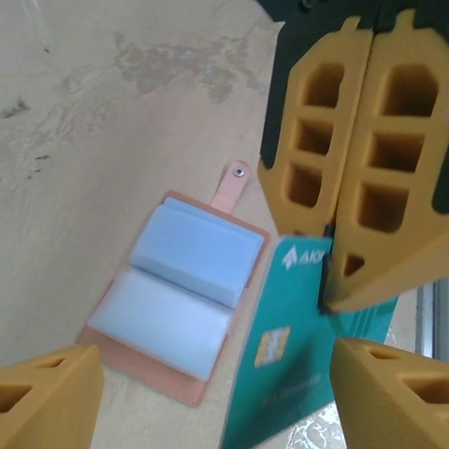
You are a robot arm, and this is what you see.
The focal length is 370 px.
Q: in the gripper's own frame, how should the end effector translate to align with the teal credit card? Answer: 0.7 inches right; 0.2 inches down
